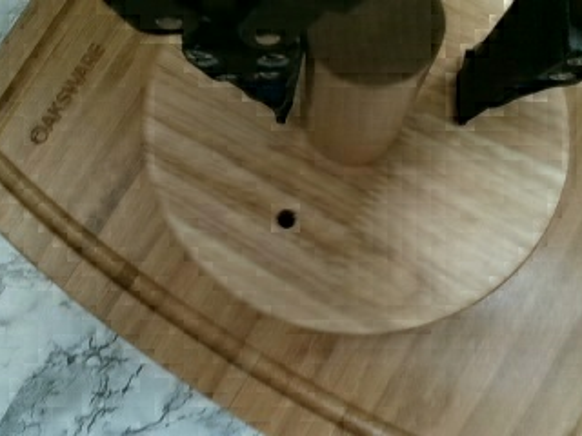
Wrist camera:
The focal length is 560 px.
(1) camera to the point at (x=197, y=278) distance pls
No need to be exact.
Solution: That's 22 centimetres.
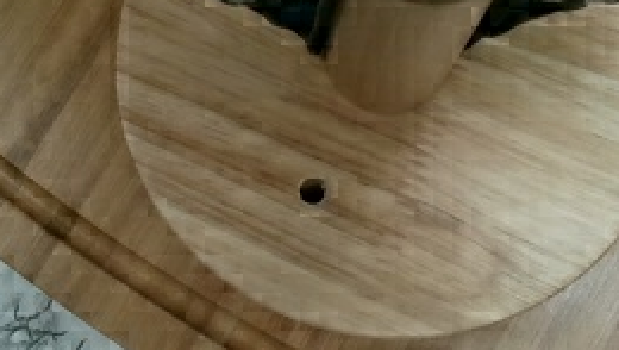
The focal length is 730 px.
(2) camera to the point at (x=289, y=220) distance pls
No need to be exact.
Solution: That's 18 centimetres.
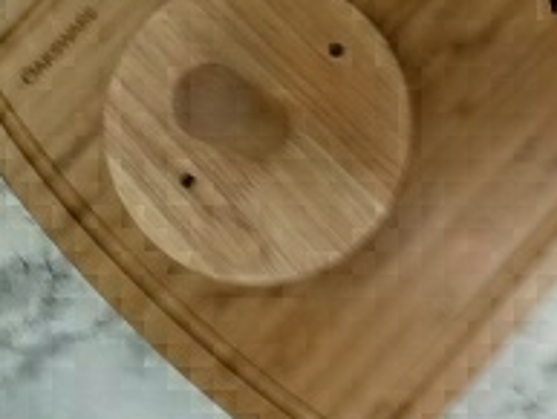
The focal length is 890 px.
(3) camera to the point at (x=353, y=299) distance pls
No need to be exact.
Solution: That's 43 centimetres.
